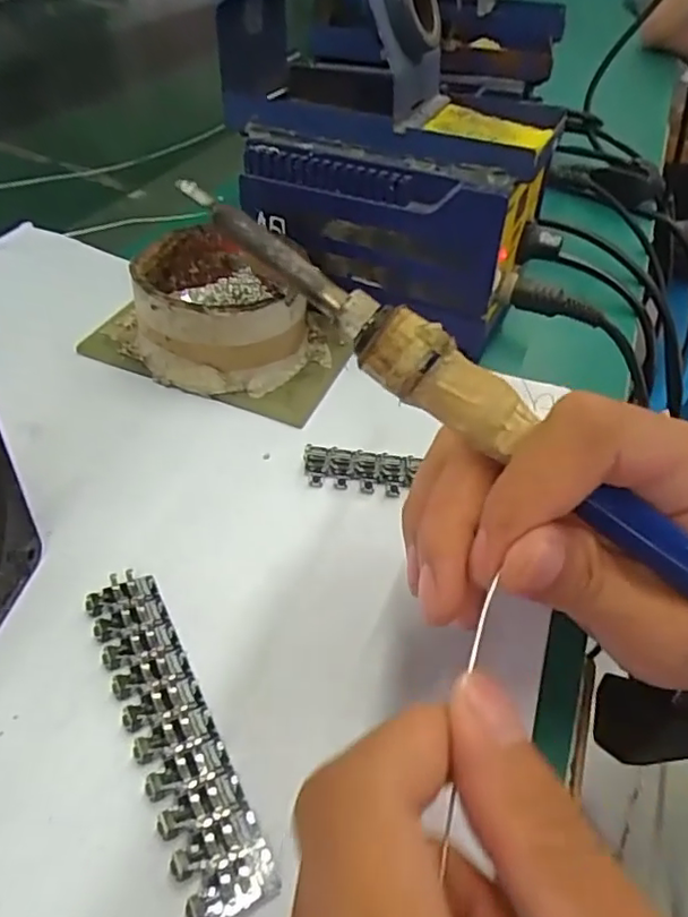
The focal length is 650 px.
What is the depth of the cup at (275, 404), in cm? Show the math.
Endpoints: (112, 315), (329, 388)
Physical span ≈ 11.4 cm
Apparent span = √((329 − 112)² + (388 − 315)²) = 229 px
Depth = focal length × physical span / apparent span = 650 × 11.4 / 229 = 32.4 cm
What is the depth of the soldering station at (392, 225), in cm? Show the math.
Endpoints: (240, 173), (531, 219)
Physical span ≈ 15.8 cm
Apparent span = √((531 − 240)² + (219 − 173)²) = 295 px
Depth = focal length × physical span / apparent span = 650 × 15.8 / 295 = 34.8 cm
